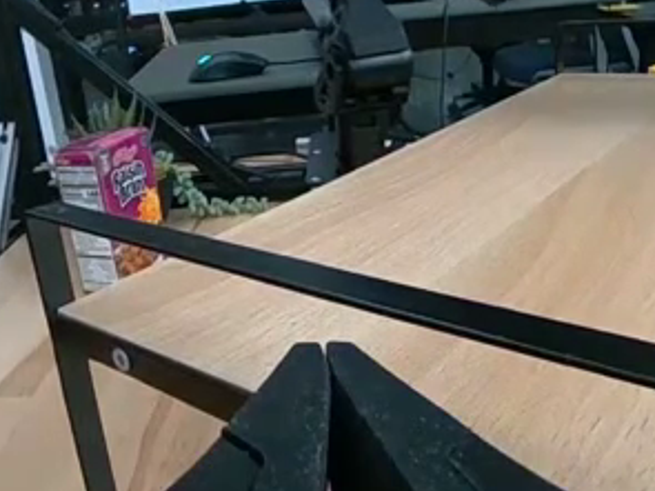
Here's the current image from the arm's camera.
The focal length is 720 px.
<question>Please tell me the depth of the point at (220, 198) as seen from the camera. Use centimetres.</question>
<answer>75.6 cm</answer>
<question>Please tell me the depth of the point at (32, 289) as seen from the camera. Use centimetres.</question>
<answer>59.8 cm</answer>
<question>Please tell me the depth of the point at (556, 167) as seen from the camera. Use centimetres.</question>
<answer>30.7 cm</answer>
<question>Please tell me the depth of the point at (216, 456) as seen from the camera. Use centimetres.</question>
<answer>6.9 cm</answer>
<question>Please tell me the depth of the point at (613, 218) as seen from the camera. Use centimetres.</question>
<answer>24.9 cm</answer>
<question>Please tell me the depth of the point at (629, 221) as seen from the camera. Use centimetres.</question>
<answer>24.6 cm</answer>
